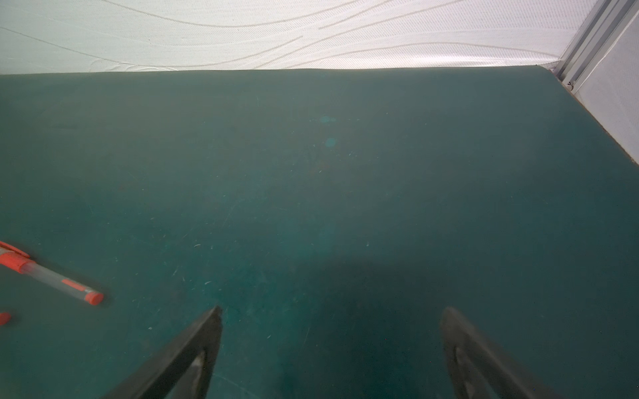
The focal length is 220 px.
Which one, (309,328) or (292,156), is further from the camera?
(292,156)

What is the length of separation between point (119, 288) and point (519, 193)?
0.36 meters

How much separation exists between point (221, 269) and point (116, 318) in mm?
79

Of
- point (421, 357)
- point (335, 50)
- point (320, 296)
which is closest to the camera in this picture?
point (421, 357)

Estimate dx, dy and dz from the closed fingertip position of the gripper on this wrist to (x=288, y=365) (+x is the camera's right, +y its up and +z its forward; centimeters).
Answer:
(-2.5, -5.3, 5.1)

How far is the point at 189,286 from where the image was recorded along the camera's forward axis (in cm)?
18.1

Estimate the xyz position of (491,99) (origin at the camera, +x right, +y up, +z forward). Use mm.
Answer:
(226, 122, 307)

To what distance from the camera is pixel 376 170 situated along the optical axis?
0.24m

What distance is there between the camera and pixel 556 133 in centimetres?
25.9

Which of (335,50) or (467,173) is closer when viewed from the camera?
(467,173)

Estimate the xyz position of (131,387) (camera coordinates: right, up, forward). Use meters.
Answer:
(-0.050, -0.047, 0.058)

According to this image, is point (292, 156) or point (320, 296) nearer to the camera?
point (320, 296)

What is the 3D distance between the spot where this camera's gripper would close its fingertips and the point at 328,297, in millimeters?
77

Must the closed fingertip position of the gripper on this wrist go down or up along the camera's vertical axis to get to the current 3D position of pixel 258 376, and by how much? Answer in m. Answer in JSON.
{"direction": "down", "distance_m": 0.058}

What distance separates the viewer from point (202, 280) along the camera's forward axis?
0.18m

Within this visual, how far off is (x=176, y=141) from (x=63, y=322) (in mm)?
199

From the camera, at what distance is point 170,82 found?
395mm

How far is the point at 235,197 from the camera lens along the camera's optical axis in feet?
0.76

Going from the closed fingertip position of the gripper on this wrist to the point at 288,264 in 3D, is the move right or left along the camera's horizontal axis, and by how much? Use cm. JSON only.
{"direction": "left", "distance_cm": 3.1}

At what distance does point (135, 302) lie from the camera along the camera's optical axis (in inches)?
6.91

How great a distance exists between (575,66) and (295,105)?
426 millimetres

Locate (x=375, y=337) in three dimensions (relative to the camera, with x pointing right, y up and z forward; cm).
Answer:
(3.3, -9.0, 15.2)

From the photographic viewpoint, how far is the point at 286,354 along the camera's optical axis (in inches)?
5.90

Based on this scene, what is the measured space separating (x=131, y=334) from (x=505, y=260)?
28.6 cm

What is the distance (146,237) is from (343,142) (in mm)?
224

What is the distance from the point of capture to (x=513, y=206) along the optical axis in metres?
0.20

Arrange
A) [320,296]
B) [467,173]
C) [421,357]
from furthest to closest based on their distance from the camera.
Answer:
[467,173], [320,296], [421,357]
